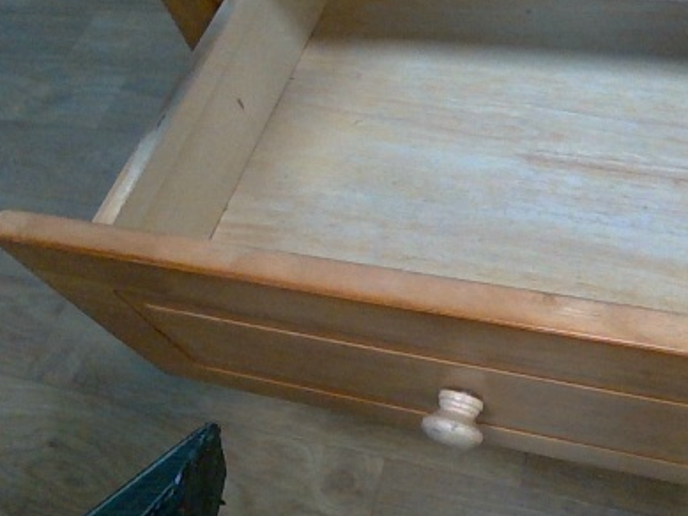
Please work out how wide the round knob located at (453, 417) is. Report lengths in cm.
2
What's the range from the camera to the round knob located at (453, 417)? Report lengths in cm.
28
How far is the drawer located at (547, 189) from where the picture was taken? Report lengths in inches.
14
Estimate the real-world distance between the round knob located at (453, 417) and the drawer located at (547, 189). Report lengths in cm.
15
